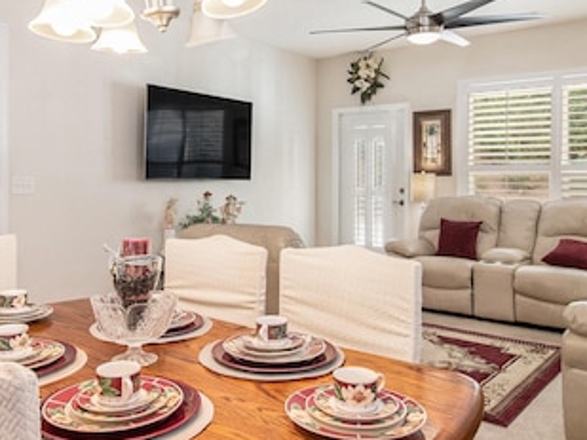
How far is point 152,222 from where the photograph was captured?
15.4 feet

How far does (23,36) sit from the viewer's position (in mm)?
3703

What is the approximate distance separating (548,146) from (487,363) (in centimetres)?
281

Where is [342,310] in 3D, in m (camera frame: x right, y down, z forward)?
(0.15, 0.28, 1.78)

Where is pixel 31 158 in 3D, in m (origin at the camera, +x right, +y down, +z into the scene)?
(-1.84, -0.43, 3.78)

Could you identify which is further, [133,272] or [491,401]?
[491,401]

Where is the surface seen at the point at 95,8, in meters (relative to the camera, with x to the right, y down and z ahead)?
(-0.55, -0.59, 1.50)

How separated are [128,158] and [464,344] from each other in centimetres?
289

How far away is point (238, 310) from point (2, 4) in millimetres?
2949

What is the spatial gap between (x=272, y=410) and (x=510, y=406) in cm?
222

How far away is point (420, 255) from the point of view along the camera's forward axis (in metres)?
5.25

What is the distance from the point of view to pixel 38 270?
387cm

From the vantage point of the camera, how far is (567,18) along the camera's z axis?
522 centimetres

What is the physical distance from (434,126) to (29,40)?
13.6 ft

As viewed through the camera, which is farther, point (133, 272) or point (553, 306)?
point (553, 306)

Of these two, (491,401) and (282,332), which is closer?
(282,332)

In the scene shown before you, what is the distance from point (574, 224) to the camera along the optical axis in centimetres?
501

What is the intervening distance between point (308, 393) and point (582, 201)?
4.62m

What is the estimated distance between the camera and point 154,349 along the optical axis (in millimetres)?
1520

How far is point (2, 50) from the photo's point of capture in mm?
3589

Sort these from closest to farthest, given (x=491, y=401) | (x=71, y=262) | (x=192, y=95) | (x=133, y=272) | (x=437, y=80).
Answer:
1. (x=133, y=272)
2. (x=491, y=401)
3. (x=71, y=262)
4. (x=192, y=95)
5. (x=437, y=80)

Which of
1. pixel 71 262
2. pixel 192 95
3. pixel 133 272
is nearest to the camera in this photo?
pixel 133 272

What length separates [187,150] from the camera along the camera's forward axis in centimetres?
486
